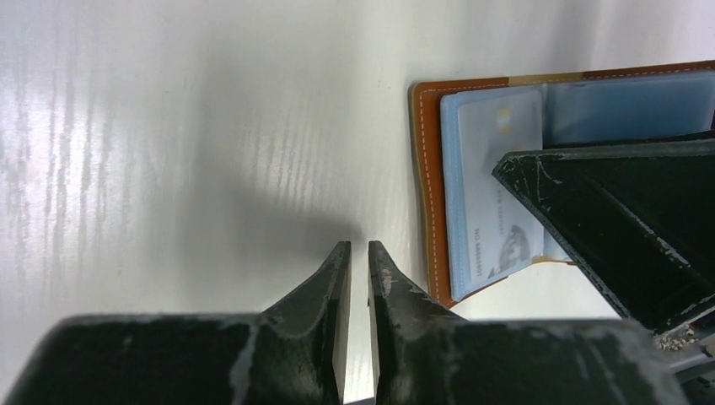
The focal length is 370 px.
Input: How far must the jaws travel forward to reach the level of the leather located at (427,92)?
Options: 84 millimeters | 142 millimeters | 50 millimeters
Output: 50 millimeters
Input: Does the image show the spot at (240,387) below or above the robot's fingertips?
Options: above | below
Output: below
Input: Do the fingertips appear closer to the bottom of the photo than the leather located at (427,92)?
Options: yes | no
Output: yes
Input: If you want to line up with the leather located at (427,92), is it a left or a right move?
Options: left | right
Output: right
